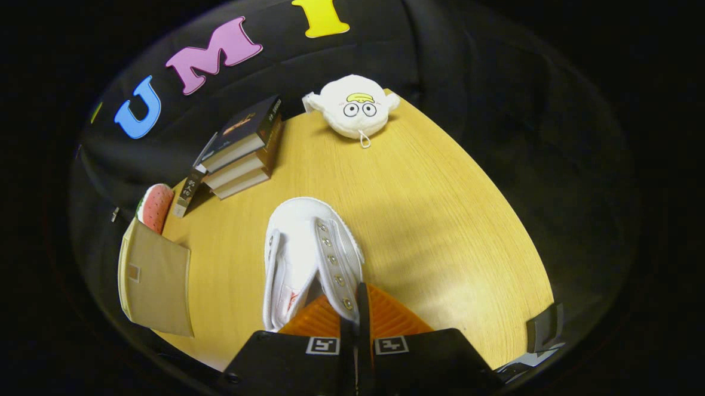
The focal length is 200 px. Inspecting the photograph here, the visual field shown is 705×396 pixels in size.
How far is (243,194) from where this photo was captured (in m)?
0.399

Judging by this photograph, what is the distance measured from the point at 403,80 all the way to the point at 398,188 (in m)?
0.714

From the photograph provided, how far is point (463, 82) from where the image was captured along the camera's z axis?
1.713 feet

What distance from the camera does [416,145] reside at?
1.080 feet

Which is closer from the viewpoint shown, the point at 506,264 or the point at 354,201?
the point at 506,264

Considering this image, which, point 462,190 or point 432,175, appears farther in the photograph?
point 432,175

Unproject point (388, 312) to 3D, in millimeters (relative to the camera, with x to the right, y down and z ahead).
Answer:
(20, 75, 92)

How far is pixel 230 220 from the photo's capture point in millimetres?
362

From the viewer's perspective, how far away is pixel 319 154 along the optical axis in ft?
1.298

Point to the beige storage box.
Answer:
(155,280)

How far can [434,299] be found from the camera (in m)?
0.176

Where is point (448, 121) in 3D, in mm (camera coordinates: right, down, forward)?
(421, -394, 732)

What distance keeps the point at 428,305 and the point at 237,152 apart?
1.386ft

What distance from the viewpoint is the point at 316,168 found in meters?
0.368

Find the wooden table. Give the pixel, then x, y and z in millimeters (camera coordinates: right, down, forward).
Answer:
[437, 226], at (107, 40, 230)

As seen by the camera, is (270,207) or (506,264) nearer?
(506,264)

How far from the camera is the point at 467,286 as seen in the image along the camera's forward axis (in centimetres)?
17.1

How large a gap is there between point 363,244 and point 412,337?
0.186 meters

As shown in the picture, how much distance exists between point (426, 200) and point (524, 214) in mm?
581
